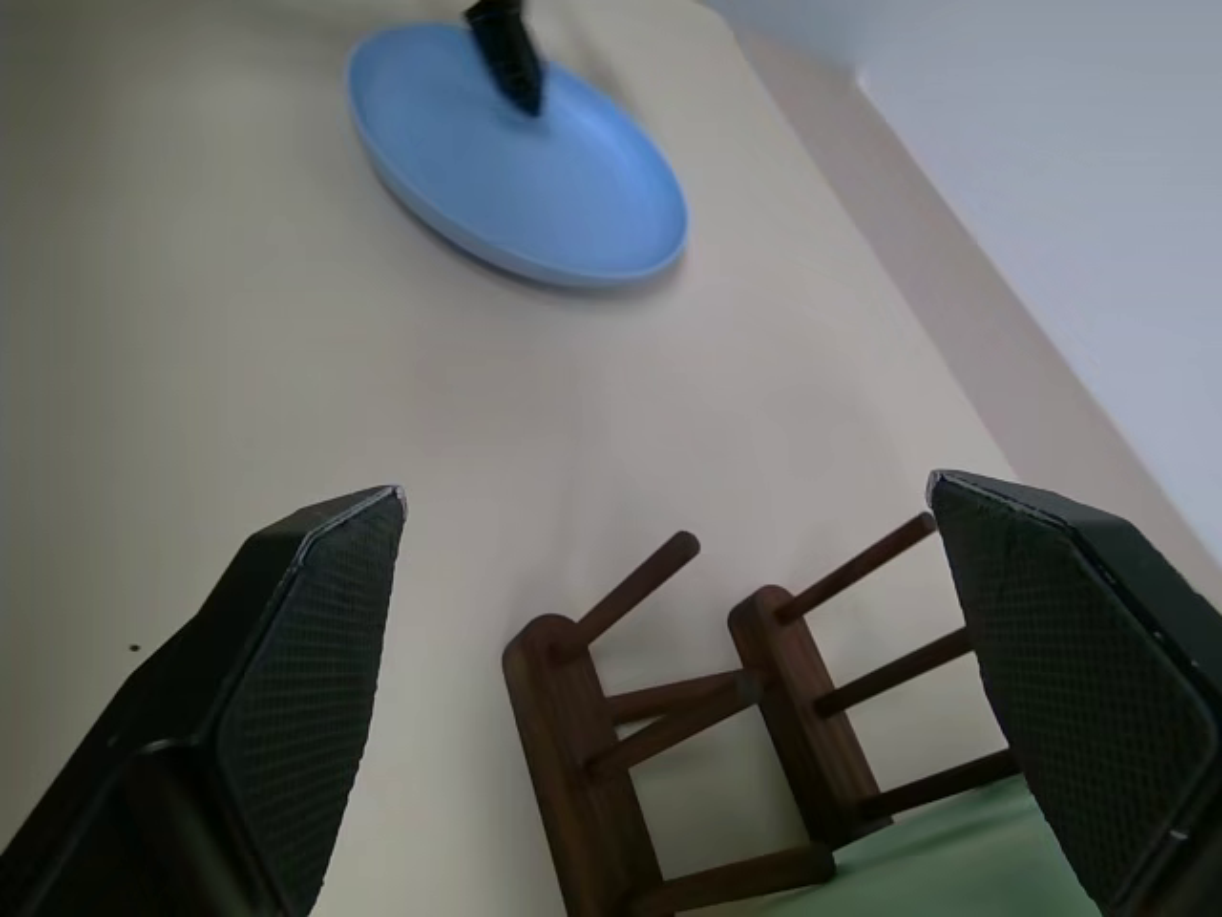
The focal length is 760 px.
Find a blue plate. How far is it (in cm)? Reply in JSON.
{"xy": [566, 199], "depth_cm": 40.9}
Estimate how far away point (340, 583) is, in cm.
7.9
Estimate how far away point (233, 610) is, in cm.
6.5
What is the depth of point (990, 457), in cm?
49.8
